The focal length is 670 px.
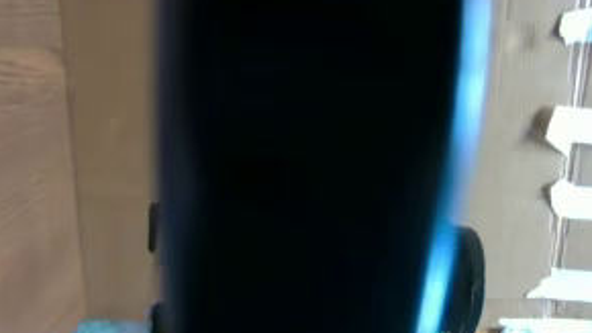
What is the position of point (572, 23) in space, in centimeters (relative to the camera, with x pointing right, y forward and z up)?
(39.3, 100.4, 20.2)

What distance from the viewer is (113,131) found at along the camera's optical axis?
1.01 meters

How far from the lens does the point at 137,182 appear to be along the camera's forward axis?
1.03 metres

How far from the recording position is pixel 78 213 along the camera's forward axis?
1.02 m

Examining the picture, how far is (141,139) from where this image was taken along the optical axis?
1013 millimetres

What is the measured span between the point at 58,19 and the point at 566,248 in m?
0.84

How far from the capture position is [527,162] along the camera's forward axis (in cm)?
104.2

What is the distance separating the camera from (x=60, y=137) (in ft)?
3.07

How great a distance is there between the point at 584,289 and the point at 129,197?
740mm

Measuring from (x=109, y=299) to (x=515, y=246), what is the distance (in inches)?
25.97

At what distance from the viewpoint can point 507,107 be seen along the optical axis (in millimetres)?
1024

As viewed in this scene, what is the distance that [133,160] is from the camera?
101.9 centimetres

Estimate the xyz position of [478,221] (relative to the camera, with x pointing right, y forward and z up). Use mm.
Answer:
(282, 1059, -89)

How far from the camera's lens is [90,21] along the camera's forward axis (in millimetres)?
970

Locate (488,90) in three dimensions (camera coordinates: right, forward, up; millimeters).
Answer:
(281, 1019, 109)

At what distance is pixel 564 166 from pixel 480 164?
0.413 feet
